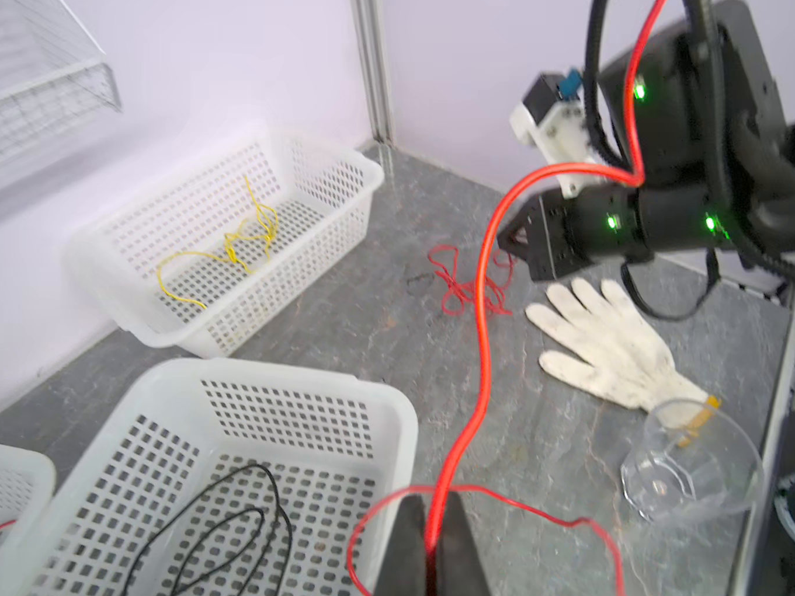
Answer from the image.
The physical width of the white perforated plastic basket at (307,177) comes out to 35.4 cm.
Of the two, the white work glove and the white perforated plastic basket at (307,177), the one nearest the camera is the white work glove.
